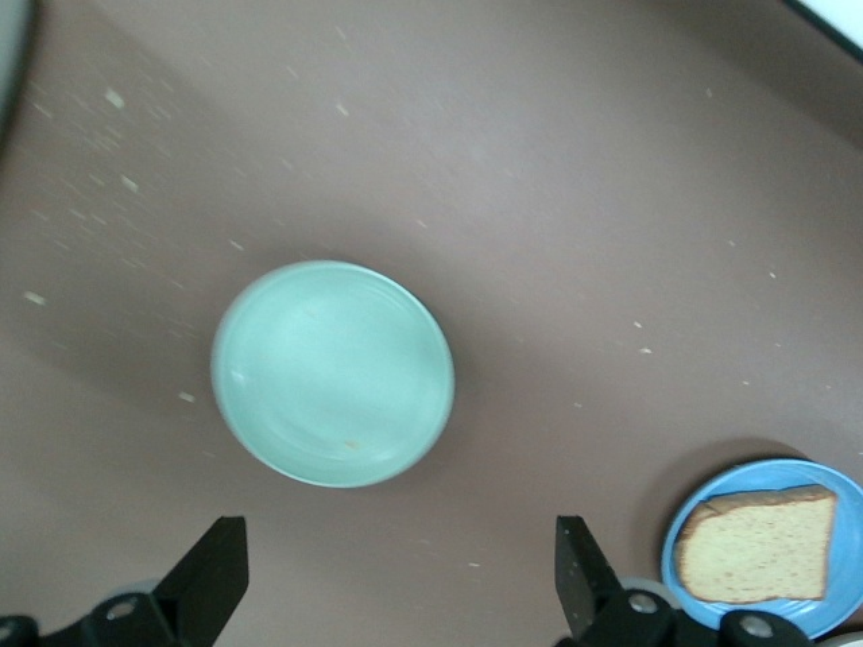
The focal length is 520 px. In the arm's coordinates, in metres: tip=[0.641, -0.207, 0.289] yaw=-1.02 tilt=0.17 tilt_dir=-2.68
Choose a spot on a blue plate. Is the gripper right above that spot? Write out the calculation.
Blue plate: pixel (333, 383)
Where the gripper would land: (428, 319)
Gap right in the image ≈ -0.084 m
Gap up in the image ≈ -0.061 m
Image right, in the arm's axes = (cos(yaw), sin(yaw)) = (cos(-1.02), sin(-1.02)) = (0.523, -0.852)
Image up, in the arm's axes = (-sin(yaw), cos(yaw)) = (0.852, 0.523)
Move = gap right × image right + gap up × image up = -0.084 × (0.523, -0.852) + (-0.061) × (0.852, 0.523) = (-0.096, 0.040) m
Goal = tip + move = (0.641, -0.207) + (-0.096, 0.040) = (0.545, -0.167) m
Length of the move = √((-0.096)² + 0.040²) = 0.104 m
Lined up (within 0.02 m)? 0.104 ≥ 0.02, so no
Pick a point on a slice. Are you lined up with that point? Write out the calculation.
Slice: pixel (750, 546)
Where the gripper would land: (428, 319)
Gap right in the image ≈ 0.290 m
Gap up in the image ≈ -0.216 m
Image right, in the arm's axes = (cos(yaw), sin(yaw)) = (cos(-1.02), sin(-1.02)) = (0.523, -0.852)
Image up, in the arm's axes = (-sin(yaw), cos(yaw)) = (0.852, 0.523)
Move = gap right × image right + gap up × image up = 0.290 × (0.523, -0.852) + (-0.216) × (0.852, 0.523) = (-0.032, -0.360) m
Goal = tip + move = (0.641, -0.207) + (-0.032, -0.360) = (0.609, -0.567) m
Length of the move = √((-0.032)² + (-0.360)²) = 0.361 m
Lined up (within 0.02 m)? 0.361 ≥ 0.02, so no
